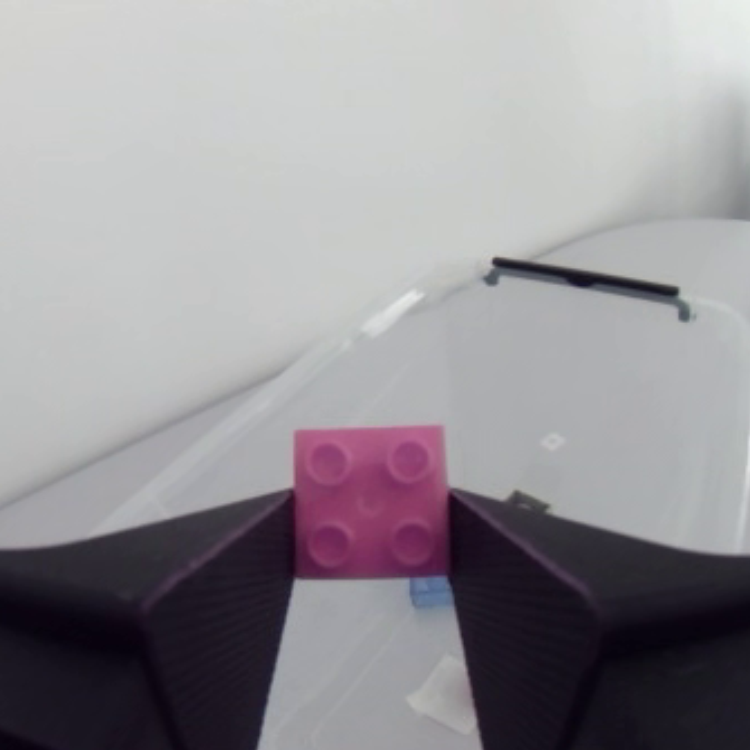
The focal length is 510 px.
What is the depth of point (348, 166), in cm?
50.3
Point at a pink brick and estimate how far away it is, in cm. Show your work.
Location: (370, 473)
Opposite edges: (369, 427), (373, 575)
Size in pixels = sqrt((373 - 369)**2 + (575 - 427)**2) = 148 px
True size ~ 2.9 cm
Depth = focal length * true size / size in pixels = 510 * 2.9 / 148 = 10.0 cm
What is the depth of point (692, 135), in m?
0.830
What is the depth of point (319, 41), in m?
0.425
